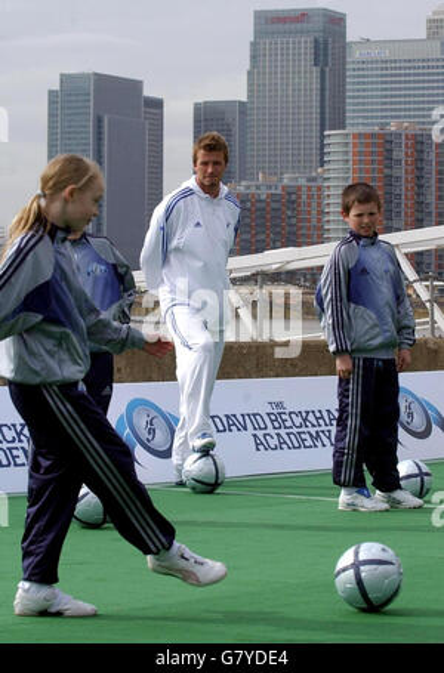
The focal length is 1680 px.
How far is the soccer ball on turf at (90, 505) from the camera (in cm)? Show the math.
Opposite edges: (86, 486), (86, 528)
Physical size ~ 23.2 cm
Apparent size = 528 - 486 = 42 px
Depth = focal length * physical size / apparent size = 1680 * 23.2 / 42 = 928.0 cm
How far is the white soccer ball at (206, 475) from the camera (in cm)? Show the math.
Opposite edges: (182, 472), (225, 472)
Physical size ~ 29.3 cm
Apparent size = 225 - 182 = 43 px
Depth = focal length * physical size / apparent size = 1680 * 29.3 / 43 = 1144.7 cm
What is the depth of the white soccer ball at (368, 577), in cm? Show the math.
Opposite edges: (368, 541), (368, 612)
Physical size ~ 28.4 cm
Apparent size = 612 - 541 = 71 px
Depth = focal length * physical size / apparent size = 1680 * 28.4 / 71 = 672.0 cm
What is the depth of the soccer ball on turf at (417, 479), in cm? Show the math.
Opposite edges: (418, 460), (418, 498)
Physical size ~ 25.4 cm
Apparent size = 498 - 460 = 38 px
Depth = focal length * physical size / apparent size = 1680 * 25.4 / 38 = 1122.9 cm
